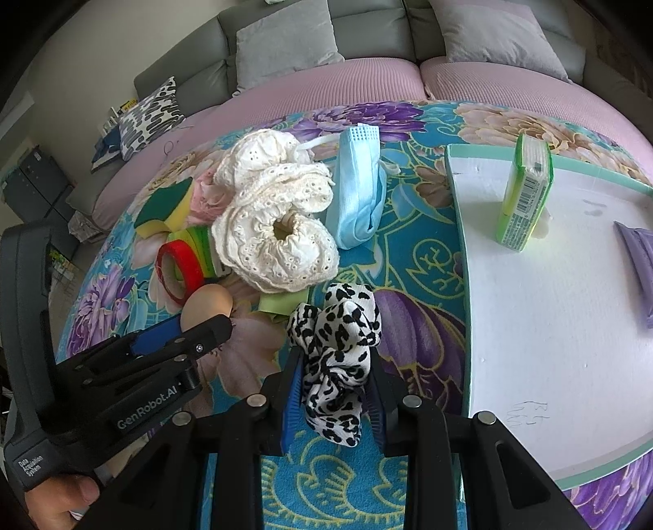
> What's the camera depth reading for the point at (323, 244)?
14.7 centimetres
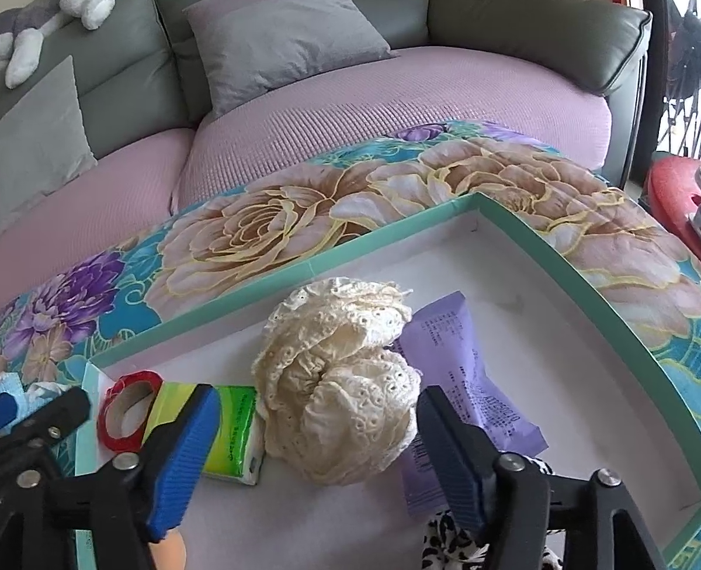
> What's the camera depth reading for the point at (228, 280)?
26.6 centimetres
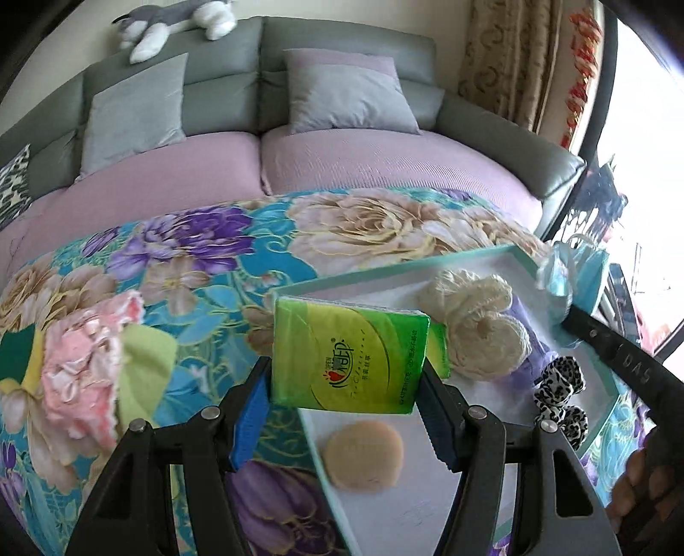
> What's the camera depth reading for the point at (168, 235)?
28.0 centimetres
